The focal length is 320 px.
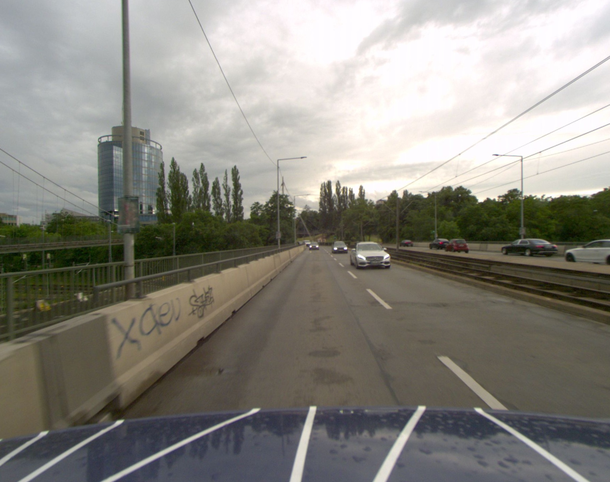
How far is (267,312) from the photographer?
7.66 metres

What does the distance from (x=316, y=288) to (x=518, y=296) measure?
6243 millimetres

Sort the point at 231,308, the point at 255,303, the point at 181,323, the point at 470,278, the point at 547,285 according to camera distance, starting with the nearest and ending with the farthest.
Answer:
the point at 181,323
the point at 231,308
the point at 255,303
the point at 547,285
the point at 470,278

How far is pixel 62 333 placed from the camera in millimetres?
5805

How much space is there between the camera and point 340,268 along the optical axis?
65.9ft

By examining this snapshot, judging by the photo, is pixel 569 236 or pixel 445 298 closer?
pixel 445 298

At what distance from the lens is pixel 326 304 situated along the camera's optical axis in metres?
8.84

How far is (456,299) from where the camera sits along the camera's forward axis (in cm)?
929

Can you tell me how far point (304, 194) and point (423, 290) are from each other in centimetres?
5555

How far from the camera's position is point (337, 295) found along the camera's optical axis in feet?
33.7

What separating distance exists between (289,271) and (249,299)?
28.6 feet

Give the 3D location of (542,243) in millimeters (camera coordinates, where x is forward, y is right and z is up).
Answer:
(67047, 50323, -428)

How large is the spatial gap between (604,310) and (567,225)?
77636 millimetres

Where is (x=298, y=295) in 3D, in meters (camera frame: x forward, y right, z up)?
(10.12, -0.20, -1.70)

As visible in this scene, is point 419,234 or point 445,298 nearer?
point 445,298

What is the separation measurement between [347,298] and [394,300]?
4.45 feet

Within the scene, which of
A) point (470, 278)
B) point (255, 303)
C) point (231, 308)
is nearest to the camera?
point (231, 308)

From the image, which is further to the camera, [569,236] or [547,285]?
[569,236]

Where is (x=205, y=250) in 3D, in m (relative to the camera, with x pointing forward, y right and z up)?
(73.87, -22.59, -2.19)

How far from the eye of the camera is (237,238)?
71723 millimetres

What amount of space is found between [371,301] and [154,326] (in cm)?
649

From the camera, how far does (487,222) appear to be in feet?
221

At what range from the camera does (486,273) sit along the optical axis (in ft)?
52.5
